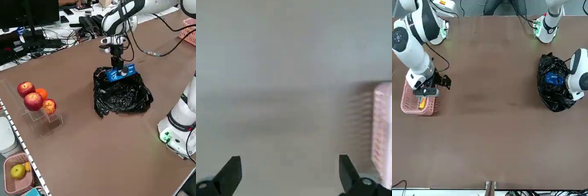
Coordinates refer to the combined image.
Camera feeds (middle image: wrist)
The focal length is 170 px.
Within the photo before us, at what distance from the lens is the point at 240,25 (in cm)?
44.7

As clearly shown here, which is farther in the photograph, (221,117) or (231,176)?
(221,117)

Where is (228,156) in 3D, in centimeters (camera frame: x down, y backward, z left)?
(17.8, -50.8, 19.6)

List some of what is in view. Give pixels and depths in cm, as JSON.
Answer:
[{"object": "basket", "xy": [383, 123], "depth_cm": 32.5}]

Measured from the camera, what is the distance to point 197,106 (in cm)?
49.5

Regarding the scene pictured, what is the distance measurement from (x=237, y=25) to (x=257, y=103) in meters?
0.21

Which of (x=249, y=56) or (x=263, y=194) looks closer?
(x=249, y=56)

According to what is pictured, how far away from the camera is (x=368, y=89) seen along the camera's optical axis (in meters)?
0.43

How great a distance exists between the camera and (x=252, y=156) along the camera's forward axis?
0.50 meters

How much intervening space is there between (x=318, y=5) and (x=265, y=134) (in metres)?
0.38

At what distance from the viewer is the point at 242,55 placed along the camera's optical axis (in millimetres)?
457

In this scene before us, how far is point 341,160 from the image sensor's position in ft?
0.43

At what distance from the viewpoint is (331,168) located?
47.6cm

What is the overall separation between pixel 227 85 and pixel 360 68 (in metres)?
0.37

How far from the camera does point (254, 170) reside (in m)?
0.50

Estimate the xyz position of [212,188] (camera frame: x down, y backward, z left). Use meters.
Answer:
(0.054, -0.101, 0.049)

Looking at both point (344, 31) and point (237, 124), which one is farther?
point (237, 124)

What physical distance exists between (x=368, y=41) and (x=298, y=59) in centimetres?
18.3
